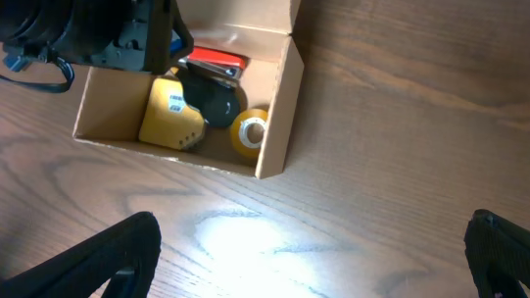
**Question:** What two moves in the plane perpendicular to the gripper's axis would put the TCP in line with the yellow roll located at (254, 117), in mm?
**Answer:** 64 millimetres left, then 78 millimetres down.

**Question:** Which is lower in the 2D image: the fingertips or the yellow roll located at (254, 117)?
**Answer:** The fingertips.

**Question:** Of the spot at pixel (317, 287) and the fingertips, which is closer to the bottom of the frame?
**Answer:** The spot at pixel (317, 287).

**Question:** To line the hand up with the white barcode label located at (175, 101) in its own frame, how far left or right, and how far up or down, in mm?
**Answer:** 162 millimetres left, then 68 millimetres down.

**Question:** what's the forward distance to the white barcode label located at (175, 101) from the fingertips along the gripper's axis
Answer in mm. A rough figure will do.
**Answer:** 285 millimetres.

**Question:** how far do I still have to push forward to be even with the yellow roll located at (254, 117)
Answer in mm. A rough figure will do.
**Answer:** 263 millimetres.

